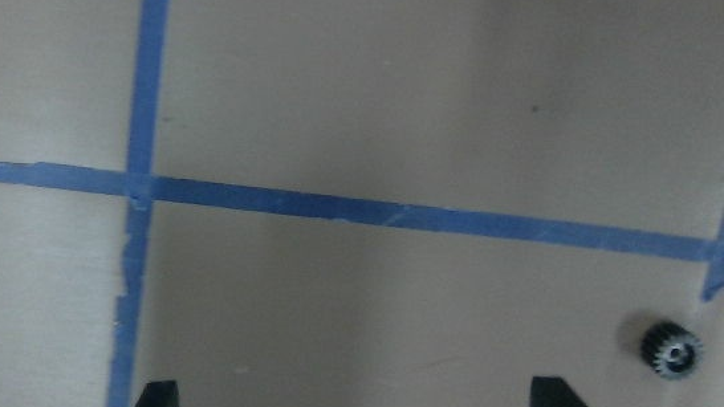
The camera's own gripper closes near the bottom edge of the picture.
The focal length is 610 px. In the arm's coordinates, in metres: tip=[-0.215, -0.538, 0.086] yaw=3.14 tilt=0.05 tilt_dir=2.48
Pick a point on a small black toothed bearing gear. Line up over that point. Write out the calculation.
Small black toothed bearing gear: at (672, 350)
Where the gripper would land: (326, 281)
Gap right in the picture: about 0.148 m
Gap up in the picture: about -0.036 m
Picture right, in the arm's axes = (cos(yaw), sin(yaw)) = (cos(3.14), sin(3.14)) = (-1.000, 0.002)
Picture up, in the arm's axes = (-sin(yaw), cos(yaw)) = (-0.002, -1.000)
Move = gap right * picture right + gap up * picture up = 0.148 * (-1.000, 0.002) + (-0.036) * (-0.002, -1.000) = (-0.148, 0.036) m
Goal = tip + move = (-0.215, -0.538) + (-0.148, 0.036) = (-0.363, -0.502) m
Length of the move = sqrt((-0.148)^2 + 0.036^2) = 0.152 m
Lined up before moving (within 0.02 m)? 0.152 >= 0.02, so no
